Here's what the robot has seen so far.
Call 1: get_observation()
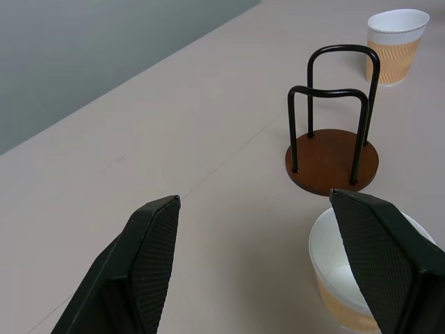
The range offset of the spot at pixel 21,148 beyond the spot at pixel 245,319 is 11.9 inches.
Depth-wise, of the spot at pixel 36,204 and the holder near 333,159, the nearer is the holder near 333,159.
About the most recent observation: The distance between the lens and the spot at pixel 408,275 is 2.4 inches.
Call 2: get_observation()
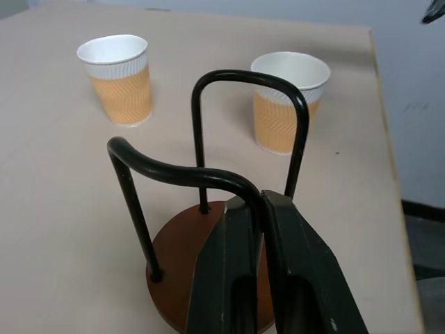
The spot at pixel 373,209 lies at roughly 9.5 inches from the camera.
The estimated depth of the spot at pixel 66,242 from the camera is 8.5 inches.
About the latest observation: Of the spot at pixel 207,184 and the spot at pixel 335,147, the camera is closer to the spot at pixel 207,184.
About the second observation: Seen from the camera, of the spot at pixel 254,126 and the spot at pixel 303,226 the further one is the spot at pixel 254,126.
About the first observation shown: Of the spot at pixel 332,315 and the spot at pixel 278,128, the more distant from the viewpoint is the spot at pixel 278,128.
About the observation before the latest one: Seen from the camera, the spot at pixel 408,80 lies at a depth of 15.9 inches.
